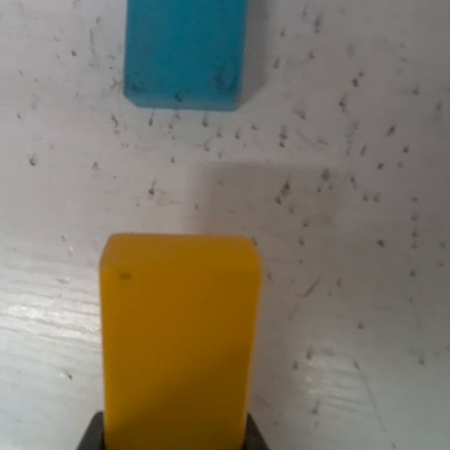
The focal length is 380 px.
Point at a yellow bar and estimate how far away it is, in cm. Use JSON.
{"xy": [180, 285], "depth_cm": 6.8}
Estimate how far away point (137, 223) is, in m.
0.112
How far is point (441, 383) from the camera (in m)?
0.106
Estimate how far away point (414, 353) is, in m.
0.106
